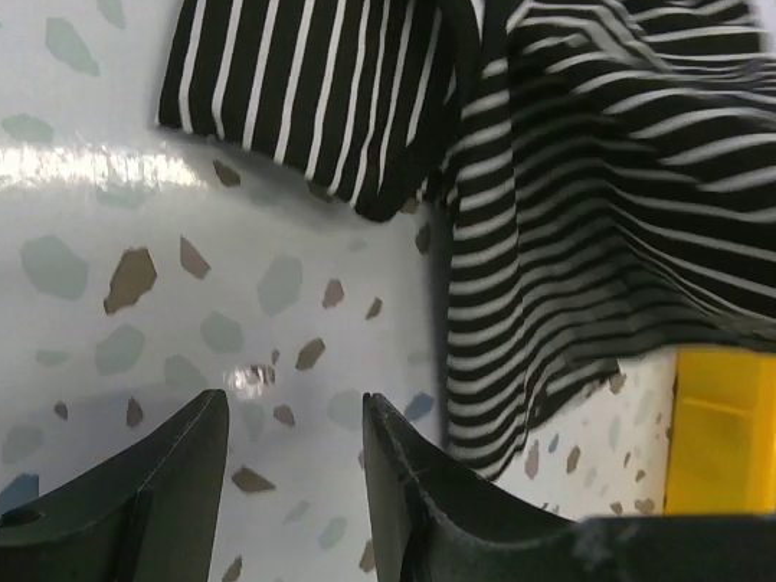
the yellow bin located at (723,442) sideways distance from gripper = 26.3 centimeters right.
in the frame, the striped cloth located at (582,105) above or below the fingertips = Above.
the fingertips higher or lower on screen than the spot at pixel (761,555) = Higher.
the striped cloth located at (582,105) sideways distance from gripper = 8.9 centimeters right.
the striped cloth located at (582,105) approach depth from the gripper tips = 8.2 centimeters.
